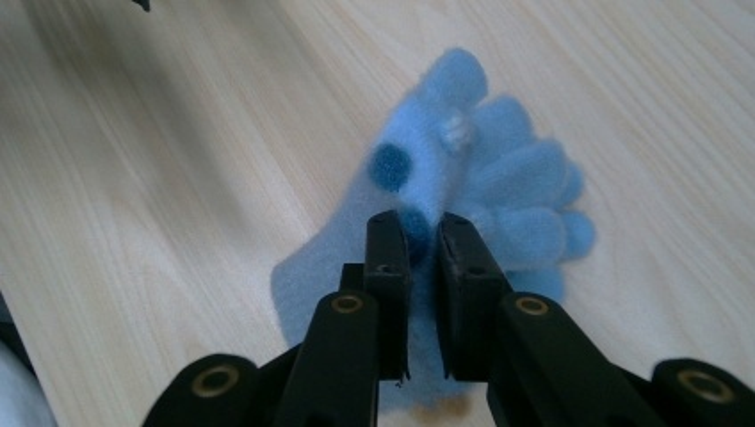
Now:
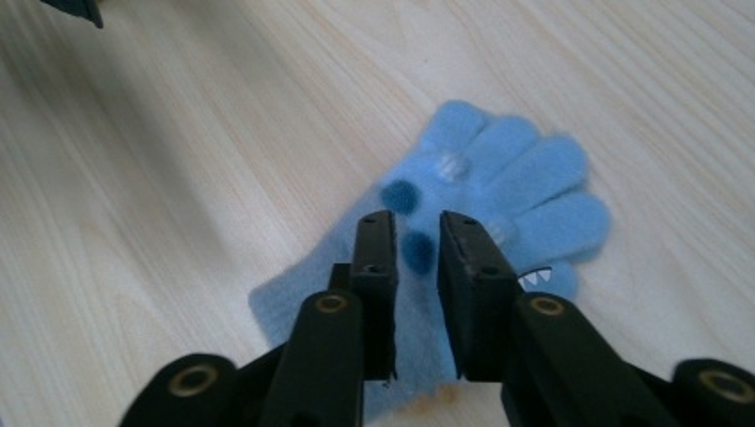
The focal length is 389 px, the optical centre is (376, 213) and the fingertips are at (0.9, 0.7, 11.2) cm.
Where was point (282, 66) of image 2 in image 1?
[307, 60]
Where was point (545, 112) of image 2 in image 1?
[549, 120]
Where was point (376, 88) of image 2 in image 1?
[394, 86]
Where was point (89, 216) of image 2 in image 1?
[120, 189]
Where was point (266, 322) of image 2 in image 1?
[281, 298]
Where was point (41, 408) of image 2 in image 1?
[73, 362]
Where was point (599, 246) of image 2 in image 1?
[588, 246]
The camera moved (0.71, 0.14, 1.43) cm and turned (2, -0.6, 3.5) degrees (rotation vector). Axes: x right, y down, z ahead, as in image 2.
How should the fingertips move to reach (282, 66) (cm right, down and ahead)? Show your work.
Same point in image 1: (307, 60)
Lens distortion: small
Corrected for the turn = (307, 60) rotated by (-2, 0.6, -3.5) degrees = (303, 80)
Shift in x = 303 - 282 = 21 px
Pixels from centre = 303 - 376 = -73 px
Depth = (focal length * move right - pixels from centre * move ahead) / shift = (389 * 0.71 - (-73) * 1.43) / 21 = (276.19 - (-104.39)) / 21 = 380.58 / 21 = 18.1 cm
Right of the camera = (x - centre x) * depth / focal length = (282 - 376) * 18.1 / 389 = -4.4 cm
Down from the camera = (y - centre y) * depth / focal length = (66 - 213) * 18.1 / 389 = -6.8 cm
Offset = (right, down, depth) - fingertips = (-4.4, -6.8, 18.1) - (0.9, 0.7, 11.2) = (-5.3, -7.5, 6.9) cm
Between the fingers? no
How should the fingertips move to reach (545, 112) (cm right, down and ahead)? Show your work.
Same point in image 1: (549, 120)
Lens distortion: small
Corrected for the turn = (549, 120) rotated by (-2, 0.6, -3.5) degrees = (547, 123)
Shift in y = 123 - 112 = 11 px
Pixels from centre = 123 - 213 = -90 px
Depth = (focal length * move down - pixels from centre * move ahead) / shift = (389 * 0.14 - (-90) * 1.43) / 11 = (54.46 - (-128.7)) / 11 = 183.16 / 11 = 16.7 cm
Right of the camera = (x - centre x) * depth / focal length = (545 - 376) * 16.7 / 389 = 7.3 cm
Down from the camera = (y - centre y) * depth / focal length = (112 - 213) * 16.7 / 389 = -4.3 cm
Offset = (right, down, depth) - fingertips = (7.3, -4.3, 16.7) - (0.9, 0.7, 11.2) = (6.4, -5.0, 5.5) cm
Between the fingers? no
